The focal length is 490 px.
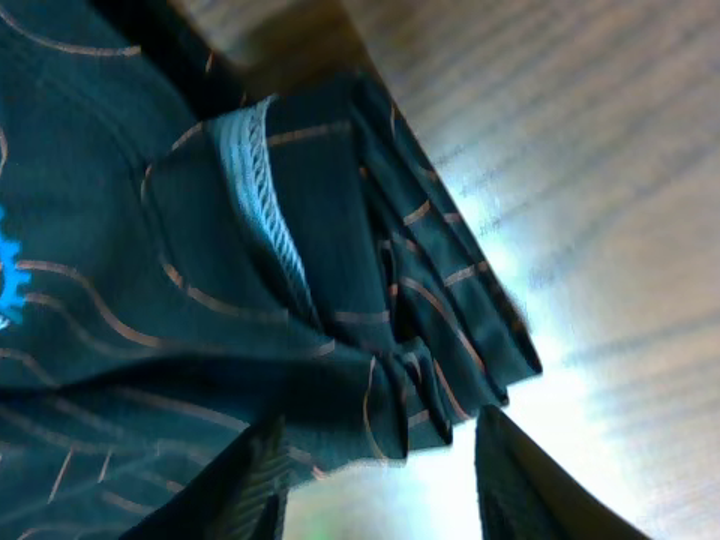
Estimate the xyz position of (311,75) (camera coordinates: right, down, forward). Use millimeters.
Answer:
(-10, -39, 97)

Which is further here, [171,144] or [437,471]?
[437,471]

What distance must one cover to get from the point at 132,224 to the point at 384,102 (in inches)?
2.50

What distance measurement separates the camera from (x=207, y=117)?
101 mm

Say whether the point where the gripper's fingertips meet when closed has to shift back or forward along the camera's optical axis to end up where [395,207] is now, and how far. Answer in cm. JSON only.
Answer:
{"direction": "forward", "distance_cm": 1.9}

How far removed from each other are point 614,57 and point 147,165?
0.10 metres

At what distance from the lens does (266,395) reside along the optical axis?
14.2 centimetres

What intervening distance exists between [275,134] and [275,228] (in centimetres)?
2.2

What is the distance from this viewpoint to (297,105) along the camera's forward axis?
0.10m

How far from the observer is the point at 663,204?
120 mm

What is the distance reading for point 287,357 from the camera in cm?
13.6

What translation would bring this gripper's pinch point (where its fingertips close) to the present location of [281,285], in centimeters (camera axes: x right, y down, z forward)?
(-2.3, -3.0, 2.8)

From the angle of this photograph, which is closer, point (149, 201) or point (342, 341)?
point (149, 201)

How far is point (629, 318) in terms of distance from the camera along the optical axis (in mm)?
143

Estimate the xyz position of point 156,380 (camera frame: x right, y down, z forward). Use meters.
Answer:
(-0.058, 0.032, 0.142)

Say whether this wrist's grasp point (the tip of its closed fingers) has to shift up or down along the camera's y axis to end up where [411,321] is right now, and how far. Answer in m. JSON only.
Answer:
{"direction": "up", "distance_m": 0.020}

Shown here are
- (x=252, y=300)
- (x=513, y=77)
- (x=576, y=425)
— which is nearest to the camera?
(x=513, y=77)

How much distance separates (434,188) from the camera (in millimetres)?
112

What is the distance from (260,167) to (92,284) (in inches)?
2.10

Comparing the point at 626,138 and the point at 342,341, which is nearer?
the point at 626,138

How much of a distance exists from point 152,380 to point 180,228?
5.3 centimetres

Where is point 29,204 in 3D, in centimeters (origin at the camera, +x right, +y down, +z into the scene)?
(-7.3, -1.4, 10.9)

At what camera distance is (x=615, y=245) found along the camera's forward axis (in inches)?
4.97

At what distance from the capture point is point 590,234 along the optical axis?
0.406ft

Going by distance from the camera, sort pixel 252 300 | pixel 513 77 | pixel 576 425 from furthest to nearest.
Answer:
pixel 576 425 → pixel 252 300 → pixel 513 77

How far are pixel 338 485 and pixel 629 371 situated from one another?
0.11 m

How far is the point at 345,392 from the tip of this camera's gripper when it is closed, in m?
0.05
